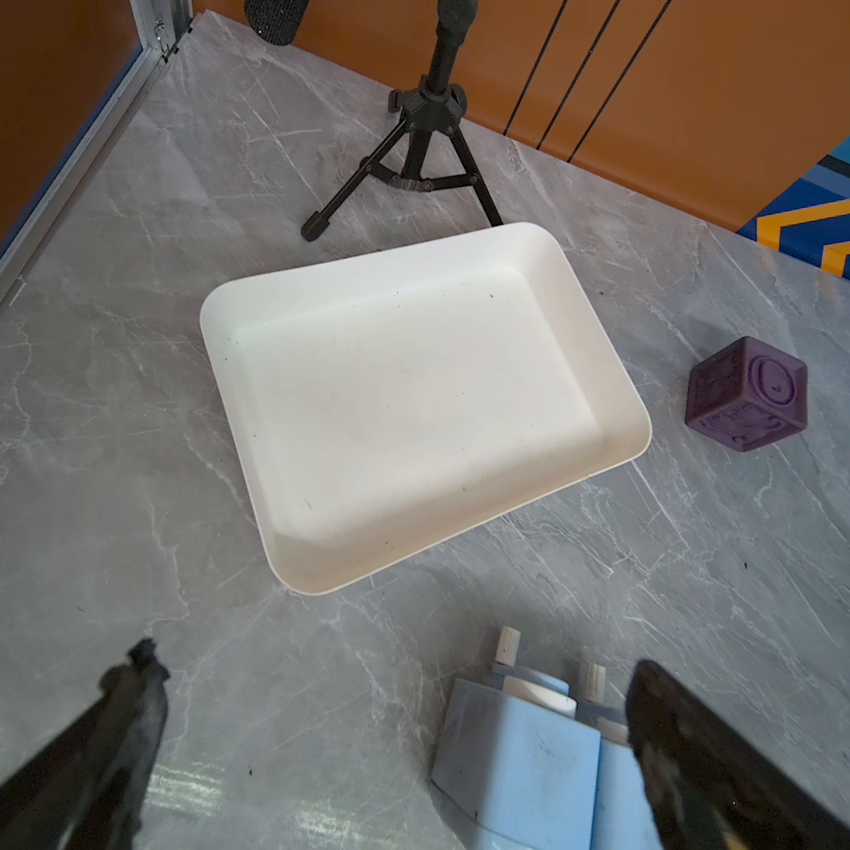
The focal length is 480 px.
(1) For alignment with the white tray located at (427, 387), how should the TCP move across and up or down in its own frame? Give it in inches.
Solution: It's 0.7in right and 2.0in down.
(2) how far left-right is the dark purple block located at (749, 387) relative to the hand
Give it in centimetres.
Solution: 25.6cm right or so.
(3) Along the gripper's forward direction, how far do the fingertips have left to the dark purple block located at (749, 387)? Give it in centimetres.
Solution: The dark purple block located at (749, 387): 26.1cm.
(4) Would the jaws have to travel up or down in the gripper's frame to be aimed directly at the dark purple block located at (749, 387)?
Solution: Shift down.
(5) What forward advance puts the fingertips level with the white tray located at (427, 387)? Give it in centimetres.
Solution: Roughly 26.1cm.
